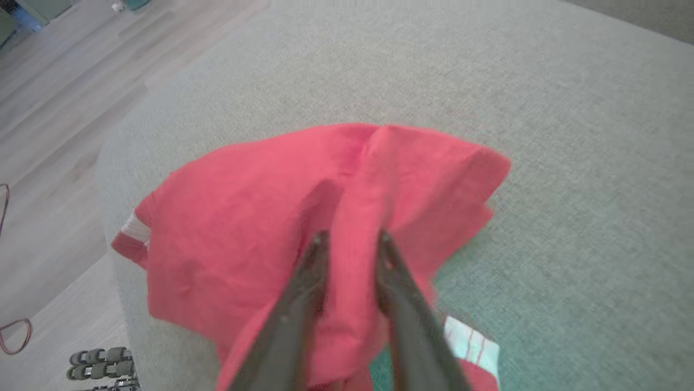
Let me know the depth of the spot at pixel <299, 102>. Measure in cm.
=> I'd say 24.5cm.
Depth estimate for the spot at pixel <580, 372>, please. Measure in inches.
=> 4.3in or so.
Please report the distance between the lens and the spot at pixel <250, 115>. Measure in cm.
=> The spot at pixel <250, 115> sits about 25.9cm away.
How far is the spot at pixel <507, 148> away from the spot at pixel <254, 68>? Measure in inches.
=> I'd say 10.9in.
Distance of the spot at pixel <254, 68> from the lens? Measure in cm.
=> Maybe 30.1cm.
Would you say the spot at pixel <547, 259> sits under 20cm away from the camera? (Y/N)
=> Y
